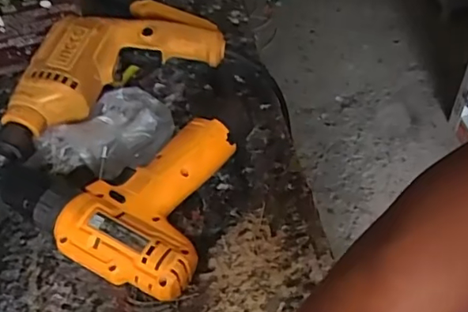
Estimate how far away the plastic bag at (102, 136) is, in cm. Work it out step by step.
Edge pixels: (52, 172), (162, 103)
Actual span ≈ 12.8 cm
Span in the image = √((162 - 52)² + (172 - 103)²) = 130 px
Focal length ≈ 530 px
Distance = focal length × actual span / span in the image = 530 × 12.8 / 130 = 52.2 cm
